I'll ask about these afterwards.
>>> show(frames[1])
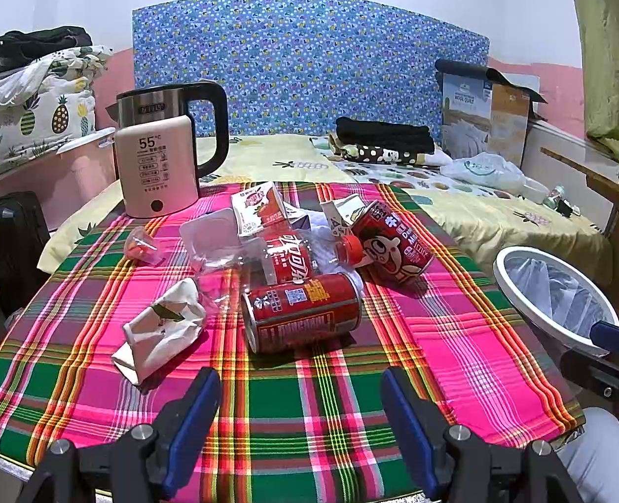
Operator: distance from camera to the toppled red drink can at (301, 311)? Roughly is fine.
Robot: Depth: 21 cm.
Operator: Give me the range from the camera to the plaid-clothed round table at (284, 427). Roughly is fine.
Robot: It's about 17 cm away.
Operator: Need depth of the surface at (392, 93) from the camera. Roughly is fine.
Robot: Close to 143 cm.
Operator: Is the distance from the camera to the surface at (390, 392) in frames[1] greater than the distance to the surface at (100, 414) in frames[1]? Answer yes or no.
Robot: no
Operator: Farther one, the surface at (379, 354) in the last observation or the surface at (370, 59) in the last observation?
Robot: The surface at (370, 59) in the last observation is more distant.
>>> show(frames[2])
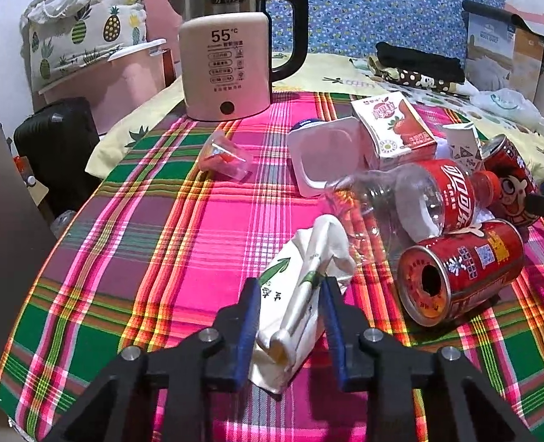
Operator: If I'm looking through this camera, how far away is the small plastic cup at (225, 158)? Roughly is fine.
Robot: I'd estimate 23 cm.
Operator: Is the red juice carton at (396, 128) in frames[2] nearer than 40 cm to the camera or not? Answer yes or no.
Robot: yes
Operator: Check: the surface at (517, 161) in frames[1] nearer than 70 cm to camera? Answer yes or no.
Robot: no
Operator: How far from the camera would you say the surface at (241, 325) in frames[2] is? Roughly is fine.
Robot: Somewhere near 8 cm.
